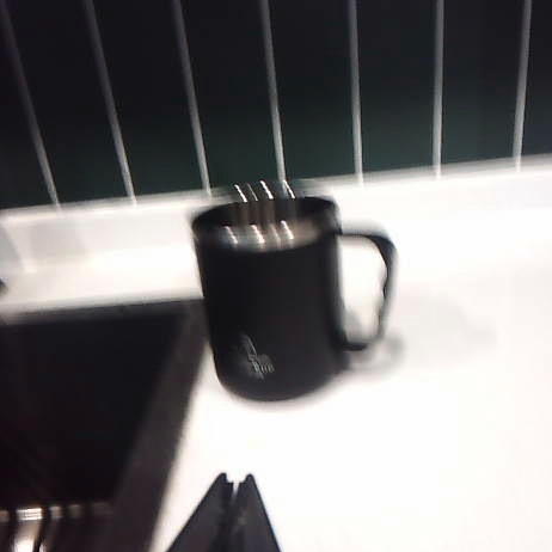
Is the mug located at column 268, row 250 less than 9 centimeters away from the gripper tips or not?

no

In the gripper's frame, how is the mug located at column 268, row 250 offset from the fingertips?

0.7 centimeters to the left, 4.5 centimeters down, 17.8 centimeters forward

